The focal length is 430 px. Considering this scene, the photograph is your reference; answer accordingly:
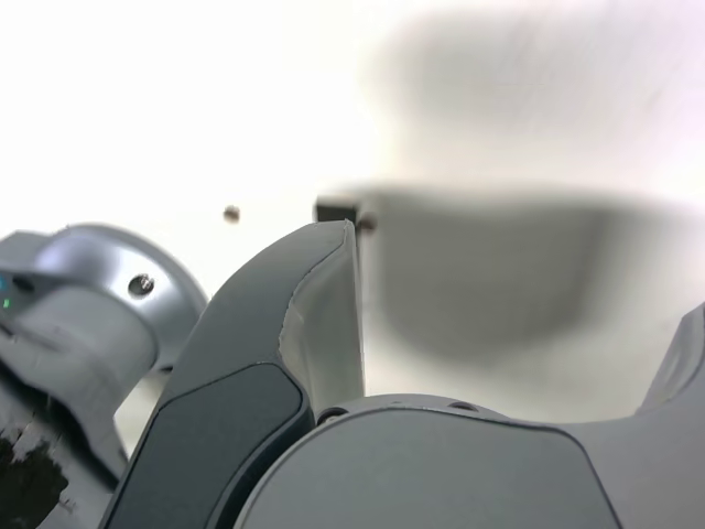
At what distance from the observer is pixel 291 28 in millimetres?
152

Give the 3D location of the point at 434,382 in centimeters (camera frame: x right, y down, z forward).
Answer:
(4.7, 6.5, 23.7)

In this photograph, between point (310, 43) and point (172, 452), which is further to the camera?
point (310, 43)

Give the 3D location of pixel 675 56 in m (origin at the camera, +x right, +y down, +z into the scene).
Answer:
(0.103, -0.066, 0.135)

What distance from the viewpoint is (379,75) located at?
0.509ft

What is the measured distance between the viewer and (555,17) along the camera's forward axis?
0.135 metres

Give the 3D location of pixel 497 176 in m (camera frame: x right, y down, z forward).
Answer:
(0.058, -0.034, 0.167)

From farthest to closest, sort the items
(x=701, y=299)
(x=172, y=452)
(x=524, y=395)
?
1. (x=524, y=395)
2. (x=701, y=299)
3. (x=172, y=452)

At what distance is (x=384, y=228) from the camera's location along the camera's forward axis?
190mm

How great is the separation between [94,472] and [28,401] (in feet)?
0.157

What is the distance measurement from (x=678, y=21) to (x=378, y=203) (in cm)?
11.3

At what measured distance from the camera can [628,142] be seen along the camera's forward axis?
15.1 cm

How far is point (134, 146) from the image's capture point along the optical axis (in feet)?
0.626

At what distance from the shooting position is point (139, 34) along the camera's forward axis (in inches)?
6.43

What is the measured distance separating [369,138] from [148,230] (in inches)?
4.88

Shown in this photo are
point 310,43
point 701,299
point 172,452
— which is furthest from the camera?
point 701,299

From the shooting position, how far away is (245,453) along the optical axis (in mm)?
61

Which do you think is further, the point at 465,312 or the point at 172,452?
the point at 465,312

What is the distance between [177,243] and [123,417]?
0.186 metres

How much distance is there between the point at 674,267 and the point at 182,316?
22.8 cm

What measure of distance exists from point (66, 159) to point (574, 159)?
0.222 metres

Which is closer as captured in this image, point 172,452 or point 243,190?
point 172,452

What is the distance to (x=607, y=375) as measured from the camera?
21.1 cm
